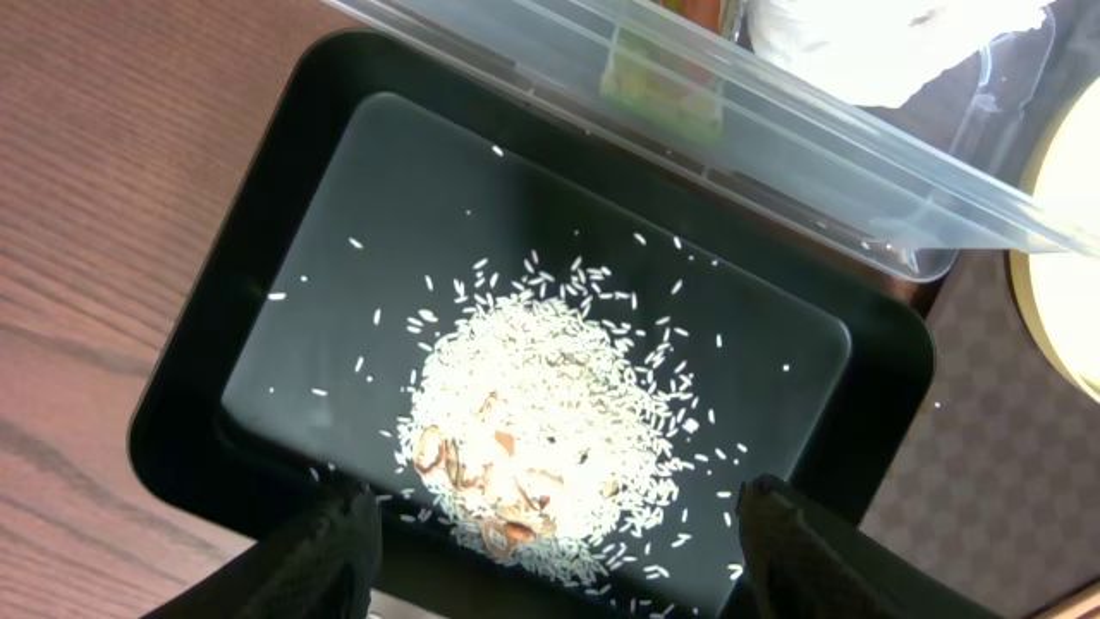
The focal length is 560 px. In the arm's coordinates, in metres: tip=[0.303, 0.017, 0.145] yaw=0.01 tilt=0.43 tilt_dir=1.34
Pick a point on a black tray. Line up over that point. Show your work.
Black tray: at (238, 480)
Where the gripper would land: (515, 373)
Gap right in the image ≈ -0.113 m
Gap up in the image ≈ -0.044 m
Image right, in the arm's axes = (cos(yaw), sin(yaw)) = (cos(0.01), sin(0.01)) = (1.000, 0.010)
Image up, in the arm's axes = (-sin(yaw), cos(yaw)) = (-0.010, 1.000)
Move = gap right × image right + gap up × image up = -0.113 × (1.000, 0.010) + (-0.044) × (-0.010, 1.000) = (-0.113, -0.045) m
New position = tip + move = (0.303, 0.017) + (-0.113, -0.045) = (0.190, -0.028) m
Distance to move = √((-0.113)² + (-0.045)²) = 0.122 m
Lined up already (within 0.02 m)? 0.122 ≥ 0.02, so no
